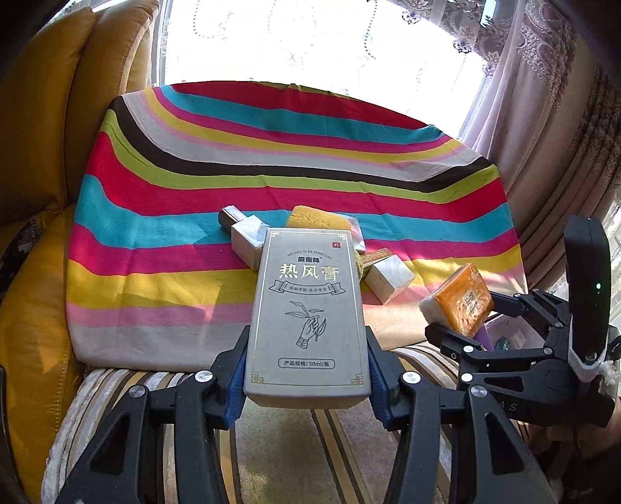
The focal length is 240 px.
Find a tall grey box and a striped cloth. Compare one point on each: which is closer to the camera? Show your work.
Tall grey box: pixel (307, 345), depth ≈ 9.5 cm
Striped cloth: pixel (160, 293), depth ≈ 22.1 cm
Compare the depths: 9.5 < 22.1
Closer: tall grey box
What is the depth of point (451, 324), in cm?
14.9
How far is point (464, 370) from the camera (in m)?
0.111
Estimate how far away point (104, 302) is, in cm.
19.2
